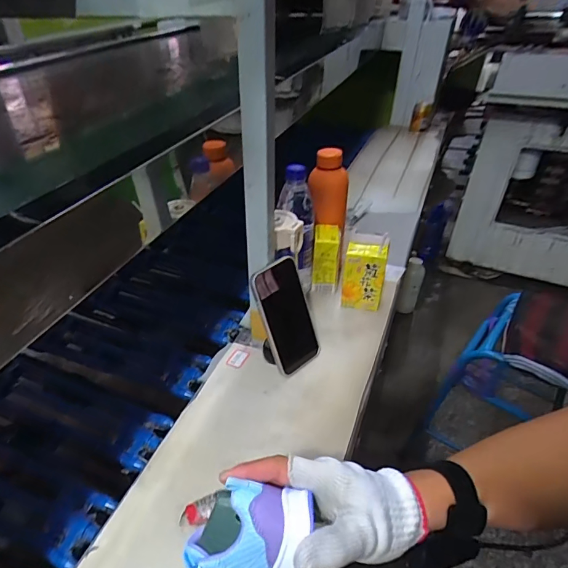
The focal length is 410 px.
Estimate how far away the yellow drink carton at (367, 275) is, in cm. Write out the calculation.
Endpoints: (368, 241), (359, 309)
Physical span ≈ 11.6 cm
Span in the image = √((368 - 359)² + (309 - 241)²) = 69 px
Depth = focal length · physical span / span in the image = 410 · 11.6 / 69 = 68.9 cm
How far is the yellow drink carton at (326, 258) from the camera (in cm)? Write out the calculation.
Endpoints: (328, 225), (324, 290)
Physical span ≈ 11.9 cm
Span in the image = √((328 - 324)² + (290 - 225)²) = 65 px
Depth = focal length · physical span / span in the image = 410 · 11.9 / 65 = 75.1 cm
